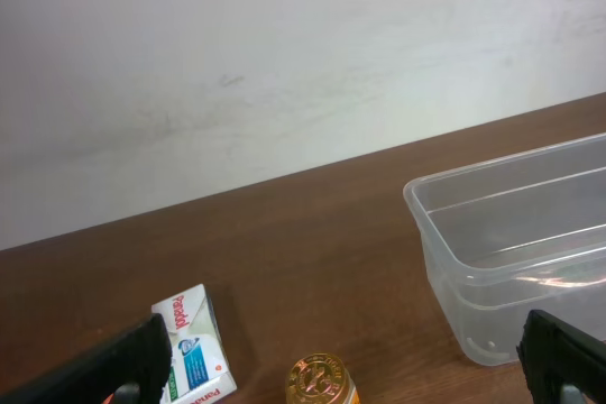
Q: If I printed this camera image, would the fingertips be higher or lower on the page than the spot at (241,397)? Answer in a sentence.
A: The fingertips are higher in the camera image.
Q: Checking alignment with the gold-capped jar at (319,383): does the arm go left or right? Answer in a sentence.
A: Pretty sure it's left.
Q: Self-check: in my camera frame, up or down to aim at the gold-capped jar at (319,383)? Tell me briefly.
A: Down, in the camera frame.
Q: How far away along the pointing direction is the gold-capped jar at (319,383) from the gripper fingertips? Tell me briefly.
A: 0.078 m along the approach axis.
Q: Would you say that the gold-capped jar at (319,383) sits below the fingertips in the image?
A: Yes.
